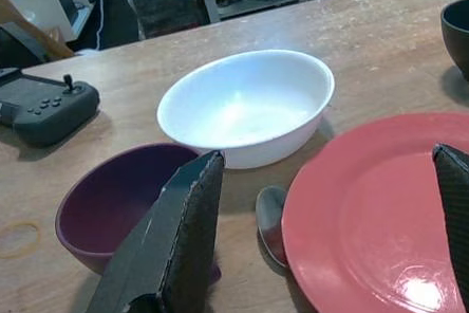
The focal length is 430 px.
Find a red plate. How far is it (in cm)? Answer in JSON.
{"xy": [363, 217], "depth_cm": 30.2}
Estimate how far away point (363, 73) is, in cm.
48.4
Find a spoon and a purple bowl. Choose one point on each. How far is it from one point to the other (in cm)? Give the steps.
Spoon: at (271, 197), depth ≈ 31.8 cm
Purple bowl: at (114, 185), depth ≈ 30.7 cm
Offset in the image plane ≈ 11.3 cm
Depth offset = 31.8 - 30.7 = 1.1 cm
Straight-line distance = √(offset in the image plane² + depth offset²) = √(11.3² + 1.1²) = 11.4 cm
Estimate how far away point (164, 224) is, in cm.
7.7
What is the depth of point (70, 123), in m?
0.47
